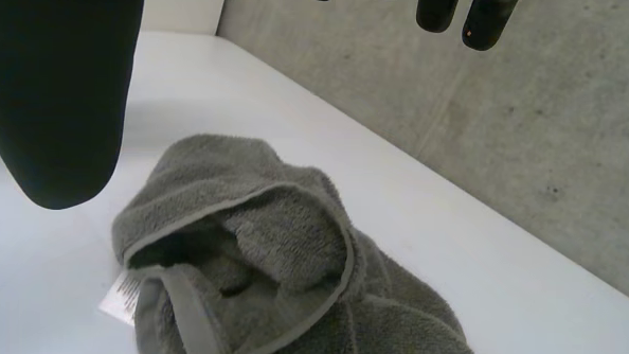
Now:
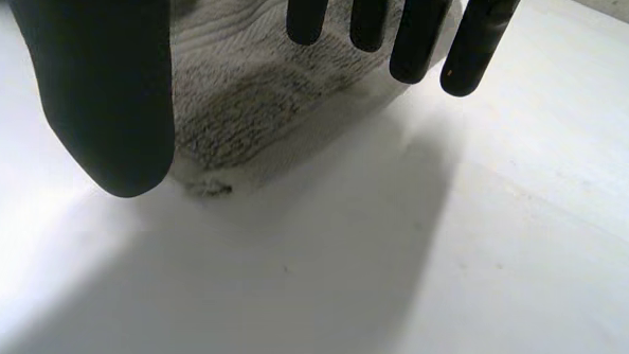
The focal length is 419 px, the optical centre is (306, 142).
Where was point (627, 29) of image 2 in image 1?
out of view
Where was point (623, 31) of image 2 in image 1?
out of view
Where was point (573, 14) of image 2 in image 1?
[618, 316]
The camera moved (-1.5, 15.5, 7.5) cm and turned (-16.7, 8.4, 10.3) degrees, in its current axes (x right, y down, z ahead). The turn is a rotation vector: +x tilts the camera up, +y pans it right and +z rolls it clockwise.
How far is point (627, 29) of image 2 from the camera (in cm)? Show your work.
Match in image 1: out of view, so can't triangulate
Estimated depth ≈ 55.1 cm
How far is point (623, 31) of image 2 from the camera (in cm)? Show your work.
Match in image 1: out of view, so can't triangulate
Estimated depth ≈ 53.9 cm
